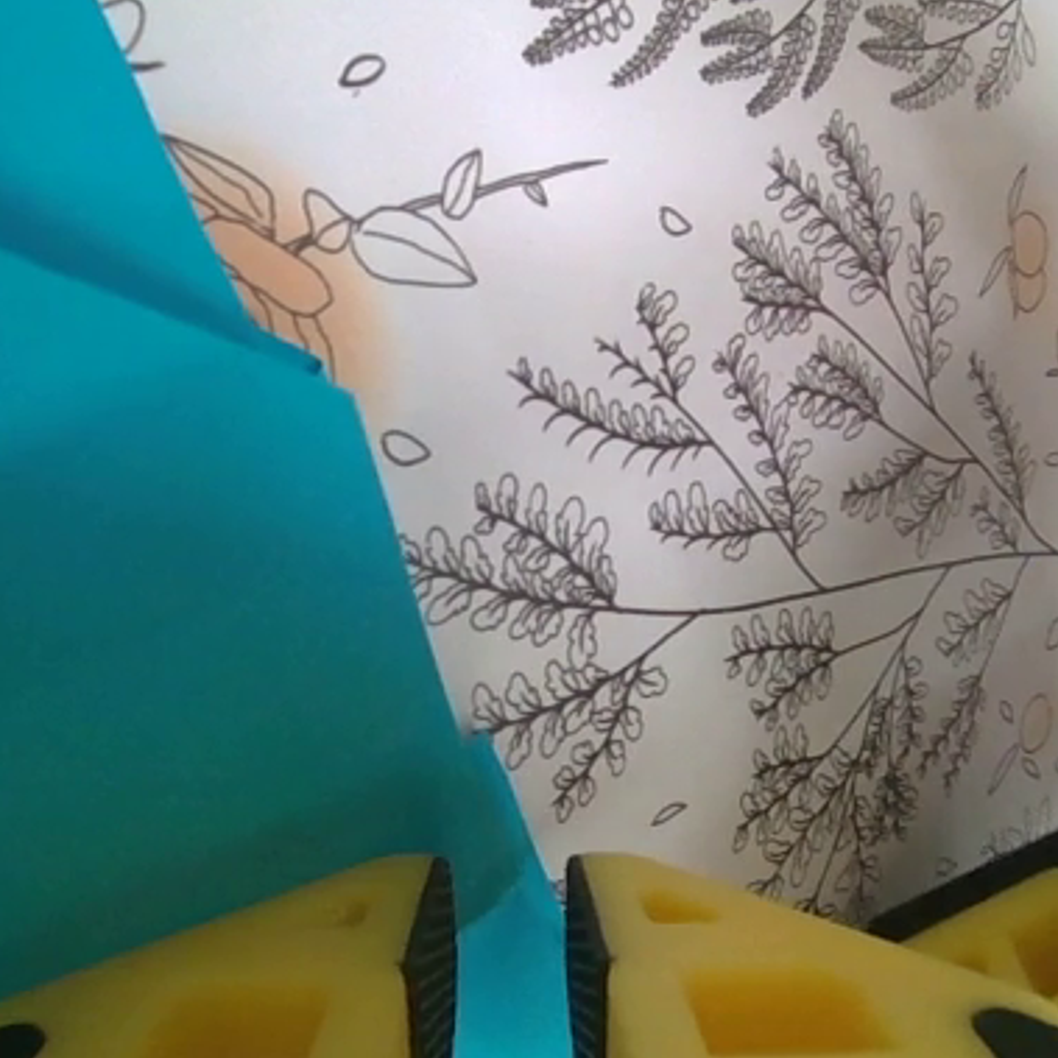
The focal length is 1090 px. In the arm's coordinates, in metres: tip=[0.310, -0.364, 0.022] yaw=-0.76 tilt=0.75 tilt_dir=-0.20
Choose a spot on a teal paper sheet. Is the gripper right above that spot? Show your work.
Teal paper sheet: pixel (9, 654)
Going straight down, the gripper lands at: (483, 886)
Error right in the image ≈ -0.038 m
Error up in the image ≈ 0.027 m
Image right, in the arm's axes = (cos(yaw), sin(yaw)) = (cos(-0.76), sin(-0.76)) = (0.725, -0.689)
Image up, in the arm's axes = (-sin(yaw), cos(yaw)) = (0.689, 0.725)
Move = error right × image right + error up × image up = -0.038 × (0.725, -0.689) + 0.027 × (0.689, 0.725) = (-0.009, 0.046) m
Target = tip + move = (0.310, -0.364) + (-0.009, 0.046) = (0.301, -0.318) m
Distance to move = √((-0.009)² + 0.046²) = 0.047 m
Lined up (within 0.02 m)? 0.047 ≥ 0.02, so no
